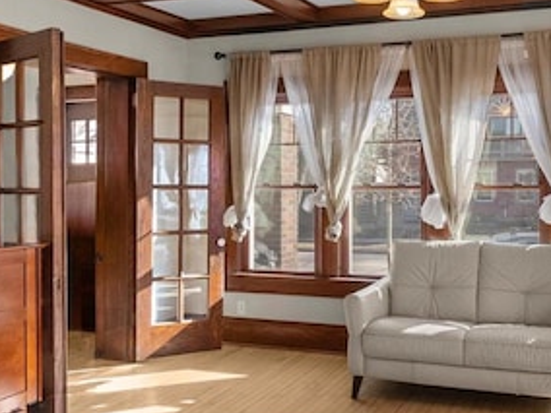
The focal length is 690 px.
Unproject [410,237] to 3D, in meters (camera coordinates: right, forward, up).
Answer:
(1.08, 5.40, -0.25)

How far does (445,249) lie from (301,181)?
154 centimetres

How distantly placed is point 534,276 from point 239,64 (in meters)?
2.96

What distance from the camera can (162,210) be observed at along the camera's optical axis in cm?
565

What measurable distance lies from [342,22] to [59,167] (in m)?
2.76

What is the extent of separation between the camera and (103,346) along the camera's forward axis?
224 inches

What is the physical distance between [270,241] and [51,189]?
2.61 meters

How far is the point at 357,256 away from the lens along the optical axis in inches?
220

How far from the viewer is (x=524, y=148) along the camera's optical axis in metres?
4.94

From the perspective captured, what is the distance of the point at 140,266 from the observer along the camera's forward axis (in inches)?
216

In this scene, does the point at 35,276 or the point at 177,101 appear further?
the point at 177,101

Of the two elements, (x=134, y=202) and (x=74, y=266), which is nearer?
(x=134, y=202)

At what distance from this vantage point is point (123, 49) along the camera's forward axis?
546 centimetres

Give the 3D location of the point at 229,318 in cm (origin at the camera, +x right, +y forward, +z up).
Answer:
(-38, 604, -96)

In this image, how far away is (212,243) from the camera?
5821 millimetres

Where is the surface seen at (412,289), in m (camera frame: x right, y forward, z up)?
(0.96, 4.74, -0.58)

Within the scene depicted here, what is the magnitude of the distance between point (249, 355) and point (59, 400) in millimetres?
2117

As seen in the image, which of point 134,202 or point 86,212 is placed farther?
point 86,212

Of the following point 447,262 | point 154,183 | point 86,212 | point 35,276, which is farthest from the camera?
point 86,212

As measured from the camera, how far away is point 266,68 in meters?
5.73

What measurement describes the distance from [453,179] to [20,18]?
314cm

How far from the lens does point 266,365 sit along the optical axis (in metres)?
5.33

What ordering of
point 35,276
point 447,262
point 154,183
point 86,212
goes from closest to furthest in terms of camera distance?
point 35,276, point 447,262, point 154,183, point 86,212
